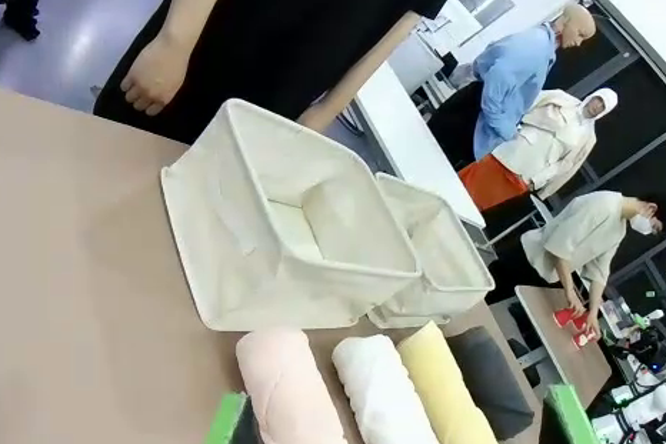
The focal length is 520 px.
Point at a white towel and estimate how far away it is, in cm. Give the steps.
Position in the image: (390, 416)
Edges: (360, 433), (421, 403)
Apparent span = sqrt((421 - 360)^2 + (433 - 403)^2) = 68 px
Actual span: about 8.1 cm
Depth = focal length * actual span / apparent span = 520 * 8.1 / 68 = 61.9 cm
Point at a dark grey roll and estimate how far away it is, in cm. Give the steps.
Position in the image: (496, 393)
Edges: (466, 331), (517, 433)
Apparent span = sqrt((517 - 466)^2 + (433 - 331)^2) = 114 px
Actual span: about 20.4 cm
Depth = focal length * actual span / apparent span = 520 * 20.4 / 114 = 93.1 cm
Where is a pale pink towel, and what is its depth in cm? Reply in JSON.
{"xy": [302, 436], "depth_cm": 45.1}
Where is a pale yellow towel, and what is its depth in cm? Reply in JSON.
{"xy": [465, 433], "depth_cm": 69.4}
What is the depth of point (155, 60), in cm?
55.1
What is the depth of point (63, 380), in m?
0.34
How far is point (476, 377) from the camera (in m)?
0.88
